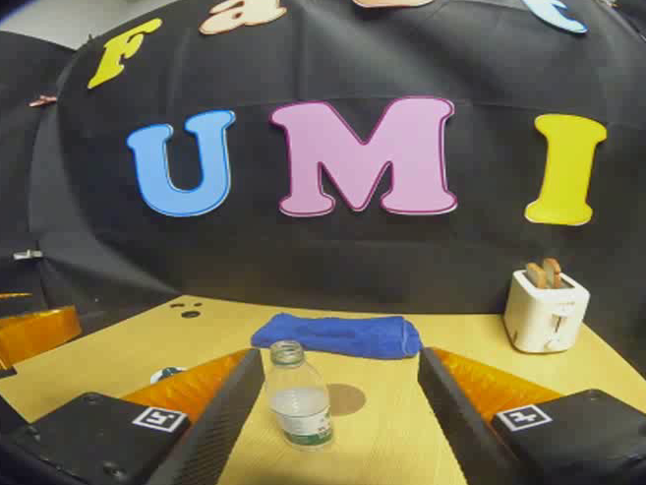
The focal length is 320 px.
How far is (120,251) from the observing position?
2.887ft

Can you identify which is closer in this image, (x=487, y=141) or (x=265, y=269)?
(x=487, y=141)

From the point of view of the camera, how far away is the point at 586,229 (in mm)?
608

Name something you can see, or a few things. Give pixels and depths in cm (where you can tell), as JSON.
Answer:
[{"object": "round brown coaster", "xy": [346, 397], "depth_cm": 48.6}, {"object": "teacup", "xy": [167, 374]}, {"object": "bottle", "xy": [297, 400], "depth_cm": 31.5}]

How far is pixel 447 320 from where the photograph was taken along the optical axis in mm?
759

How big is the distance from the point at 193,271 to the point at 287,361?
655 millimetres

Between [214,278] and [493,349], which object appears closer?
[493,349]

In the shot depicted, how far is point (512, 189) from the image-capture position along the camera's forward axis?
639mm

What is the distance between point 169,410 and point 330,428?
0.354 meters

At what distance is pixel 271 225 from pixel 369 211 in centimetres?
23.9

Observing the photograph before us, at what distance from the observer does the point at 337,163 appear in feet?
2.323

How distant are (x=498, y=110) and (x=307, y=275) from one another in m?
0.646

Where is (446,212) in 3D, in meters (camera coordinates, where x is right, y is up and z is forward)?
(0.279, 0.080, 0.693)

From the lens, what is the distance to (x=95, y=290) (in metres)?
0.820

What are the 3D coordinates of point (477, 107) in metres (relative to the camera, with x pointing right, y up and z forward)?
(0.335, 0.344, 0.602)

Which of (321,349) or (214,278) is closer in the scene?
(321,349)

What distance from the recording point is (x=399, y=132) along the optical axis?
25.94 inches

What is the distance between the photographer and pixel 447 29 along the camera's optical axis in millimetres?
549
